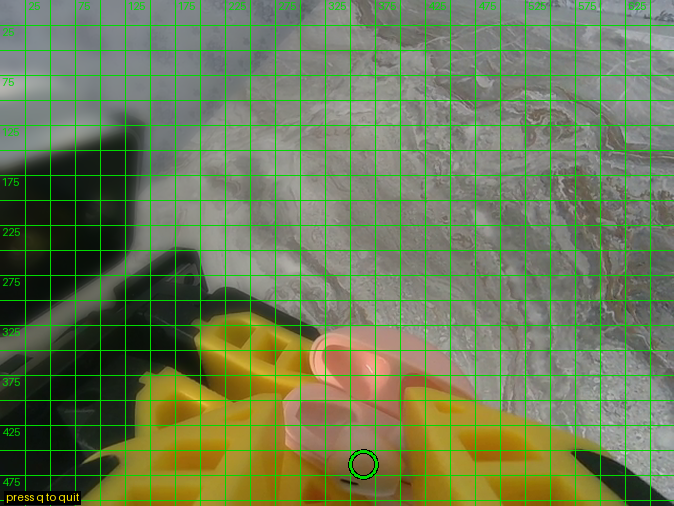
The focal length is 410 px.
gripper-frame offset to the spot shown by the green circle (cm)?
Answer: right by 0.5, then down by 1.2, then back by 0.5
